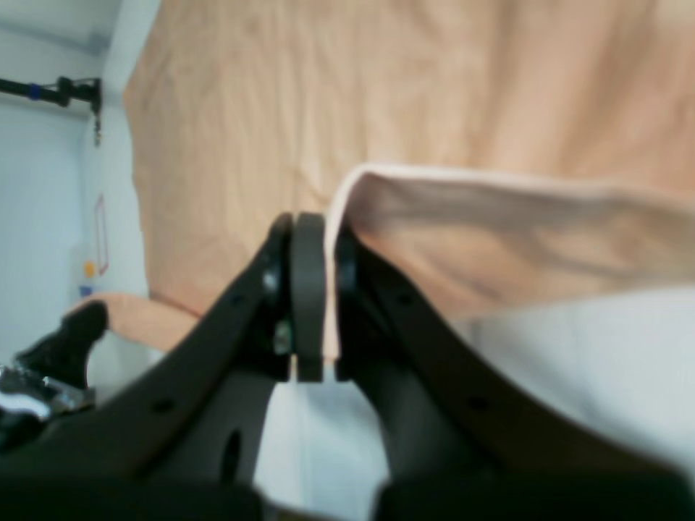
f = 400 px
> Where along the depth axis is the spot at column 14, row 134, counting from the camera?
89.5cm
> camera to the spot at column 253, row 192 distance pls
32.1cm
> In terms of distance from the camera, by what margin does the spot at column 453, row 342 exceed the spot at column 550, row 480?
3.1cm
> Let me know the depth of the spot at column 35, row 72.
86.6cm
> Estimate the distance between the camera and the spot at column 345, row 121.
23.8cm
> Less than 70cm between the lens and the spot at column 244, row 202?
yep
